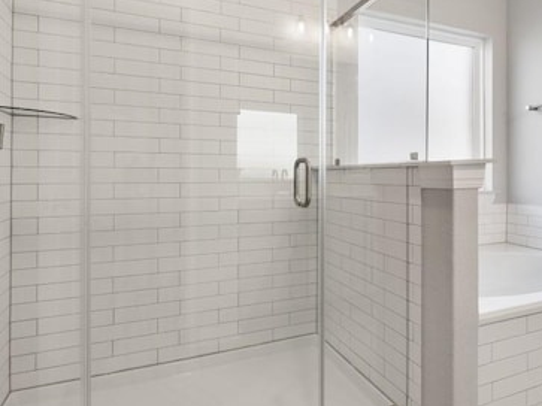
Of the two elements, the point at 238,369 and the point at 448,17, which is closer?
the point at 238,369

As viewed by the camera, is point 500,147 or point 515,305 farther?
point 500,147

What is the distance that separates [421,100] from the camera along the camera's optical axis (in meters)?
2.19

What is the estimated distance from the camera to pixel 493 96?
9.07 ft

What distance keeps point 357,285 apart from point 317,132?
27.8 inches

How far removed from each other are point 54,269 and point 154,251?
0.39m

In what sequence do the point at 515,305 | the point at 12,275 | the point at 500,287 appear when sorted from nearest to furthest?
the point at 515,305, the point at 12,275, the point at 500,287

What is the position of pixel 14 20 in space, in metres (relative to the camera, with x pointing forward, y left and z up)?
(1.67, 0.99, 0.72)

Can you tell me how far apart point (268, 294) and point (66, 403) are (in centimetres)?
87

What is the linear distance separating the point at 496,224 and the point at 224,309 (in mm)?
2062

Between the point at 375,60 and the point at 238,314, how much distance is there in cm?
157

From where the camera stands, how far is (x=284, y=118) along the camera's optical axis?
1860 millimetres

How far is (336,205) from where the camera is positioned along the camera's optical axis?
1.76m

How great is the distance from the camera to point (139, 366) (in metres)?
1.87

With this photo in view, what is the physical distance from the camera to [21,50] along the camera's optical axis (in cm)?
170

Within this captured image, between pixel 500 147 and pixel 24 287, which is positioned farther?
pixel 500 147

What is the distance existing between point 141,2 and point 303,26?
73 cm

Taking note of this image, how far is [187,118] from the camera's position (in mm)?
1912

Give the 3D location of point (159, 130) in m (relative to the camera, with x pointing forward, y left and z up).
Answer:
(1.87, 0.49, 0.33)

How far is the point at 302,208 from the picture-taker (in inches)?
73.6

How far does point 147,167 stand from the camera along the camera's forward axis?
6.08 feet

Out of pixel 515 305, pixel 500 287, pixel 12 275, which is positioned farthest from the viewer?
pixel 500 287

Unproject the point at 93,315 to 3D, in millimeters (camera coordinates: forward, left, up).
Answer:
(1788, 699, -445)
